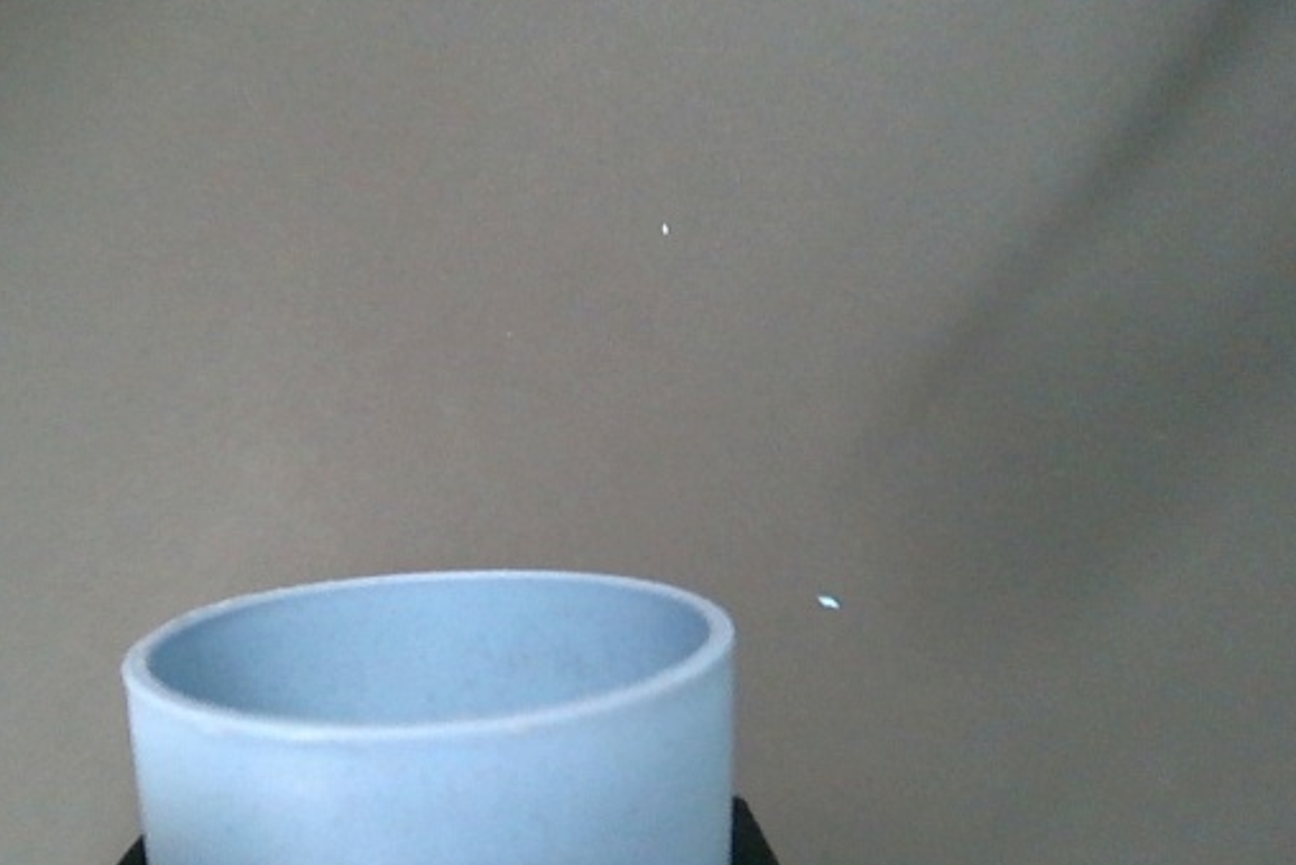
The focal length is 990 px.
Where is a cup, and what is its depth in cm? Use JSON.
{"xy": [437, 794], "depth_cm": 9.3}
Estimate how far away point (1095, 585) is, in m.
0.38
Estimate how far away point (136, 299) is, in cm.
42.2
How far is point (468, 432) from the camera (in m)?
0.41
